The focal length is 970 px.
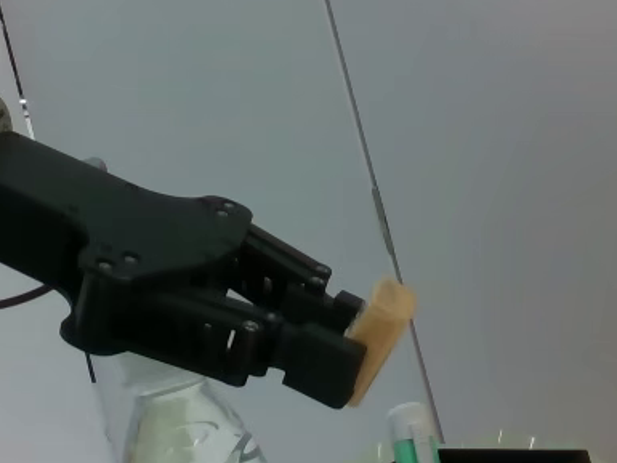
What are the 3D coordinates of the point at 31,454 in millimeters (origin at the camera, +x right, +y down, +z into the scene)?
(-259, 209, 904)

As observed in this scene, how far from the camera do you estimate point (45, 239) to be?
25.3cm

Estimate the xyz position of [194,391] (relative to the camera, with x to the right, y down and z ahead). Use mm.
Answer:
(-41, 58, 352)

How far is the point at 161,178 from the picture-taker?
0.830 m

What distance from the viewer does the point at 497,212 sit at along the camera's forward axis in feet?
2.021

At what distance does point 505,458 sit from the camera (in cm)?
33.2

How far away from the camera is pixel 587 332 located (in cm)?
59.4

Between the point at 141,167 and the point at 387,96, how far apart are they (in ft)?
0.912

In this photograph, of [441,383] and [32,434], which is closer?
[441,383]

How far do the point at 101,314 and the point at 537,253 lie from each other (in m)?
0.409

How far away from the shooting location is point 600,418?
0.599 metres

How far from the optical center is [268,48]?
71.8 centimetres

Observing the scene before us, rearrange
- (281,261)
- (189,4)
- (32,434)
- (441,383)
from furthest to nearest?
(32,434)
(189,4)
(441,383)
(281,261)

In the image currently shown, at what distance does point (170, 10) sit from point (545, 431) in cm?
43.1

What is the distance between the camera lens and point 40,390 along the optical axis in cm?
91.9

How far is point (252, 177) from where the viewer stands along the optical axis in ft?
2.480

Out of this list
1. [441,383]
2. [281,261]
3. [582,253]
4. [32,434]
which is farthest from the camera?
[32,434]

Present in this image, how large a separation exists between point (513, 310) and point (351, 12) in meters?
0.225

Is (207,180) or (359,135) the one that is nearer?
(359,135)

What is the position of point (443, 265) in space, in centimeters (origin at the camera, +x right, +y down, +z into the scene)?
(8.9, 2.2, 65.3)

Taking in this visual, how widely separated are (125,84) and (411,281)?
1.071ft

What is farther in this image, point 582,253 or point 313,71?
point 313,71

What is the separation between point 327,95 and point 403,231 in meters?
0.111
